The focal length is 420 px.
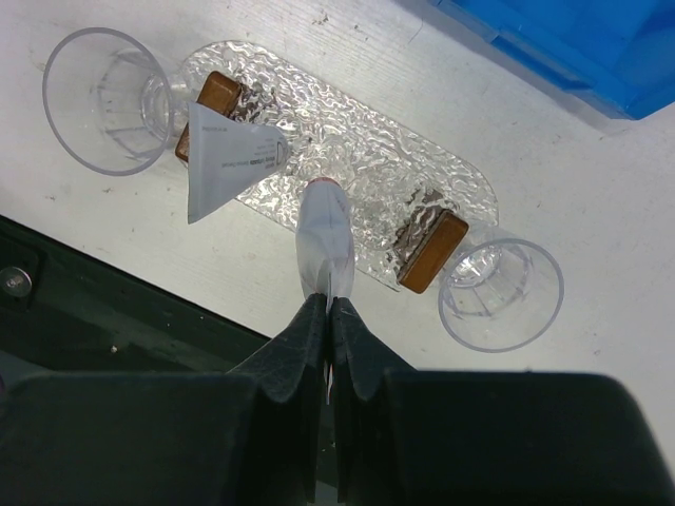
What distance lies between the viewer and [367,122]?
33.0cm

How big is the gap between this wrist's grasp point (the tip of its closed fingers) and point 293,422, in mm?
104

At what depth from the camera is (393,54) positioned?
314 mm

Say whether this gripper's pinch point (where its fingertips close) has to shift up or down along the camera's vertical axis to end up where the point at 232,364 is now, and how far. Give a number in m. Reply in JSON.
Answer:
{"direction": "down", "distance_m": 0.093}

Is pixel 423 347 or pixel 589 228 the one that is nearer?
pixel 589 228

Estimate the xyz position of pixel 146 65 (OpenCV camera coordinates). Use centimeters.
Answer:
(-14.5, -14.2, 31.5)

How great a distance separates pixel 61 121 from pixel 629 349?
0.499 m

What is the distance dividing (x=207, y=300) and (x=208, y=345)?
0.048 metres

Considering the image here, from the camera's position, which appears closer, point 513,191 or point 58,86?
point 58,86

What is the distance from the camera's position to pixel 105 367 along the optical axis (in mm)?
417

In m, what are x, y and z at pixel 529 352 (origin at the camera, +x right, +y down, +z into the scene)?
(0.185, 0.096, 0.393)

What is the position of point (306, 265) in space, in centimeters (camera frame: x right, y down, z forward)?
(-1.2, 0.5, 16.8)

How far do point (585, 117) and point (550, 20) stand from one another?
3.10 inches

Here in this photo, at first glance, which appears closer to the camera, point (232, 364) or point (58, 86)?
point (58, 86)

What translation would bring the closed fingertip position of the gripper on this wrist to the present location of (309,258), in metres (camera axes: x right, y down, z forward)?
(-0.007, -0.016, 0.016)

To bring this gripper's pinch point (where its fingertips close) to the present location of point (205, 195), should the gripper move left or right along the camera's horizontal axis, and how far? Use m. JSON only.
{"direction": "left", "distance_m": 0.055}

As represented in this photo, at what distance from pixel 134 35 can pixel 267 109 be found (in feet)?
0.377

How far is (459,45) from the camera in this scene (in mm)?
310

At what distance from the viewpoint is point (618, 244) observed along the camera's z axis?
1.166 ft

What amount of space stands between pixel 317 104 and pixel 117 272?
0.239m

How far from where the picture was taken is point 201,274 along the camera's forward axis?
1.247 feet

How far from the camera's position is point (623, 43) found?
30.3 cm

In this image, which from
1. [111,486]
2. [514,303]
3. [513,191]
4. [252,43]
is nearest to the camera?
[111,486]

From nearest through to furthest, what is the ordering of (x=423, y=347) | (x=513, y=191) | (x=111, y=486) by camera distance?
(x=111, y=486)
(x=513, y=191)
(x=423, y=347)

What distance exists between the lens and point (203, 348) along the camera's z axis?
0.405 m

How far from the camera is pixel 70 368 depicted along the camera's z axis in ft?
1.370

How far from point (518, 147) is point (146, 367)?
1.317 ft
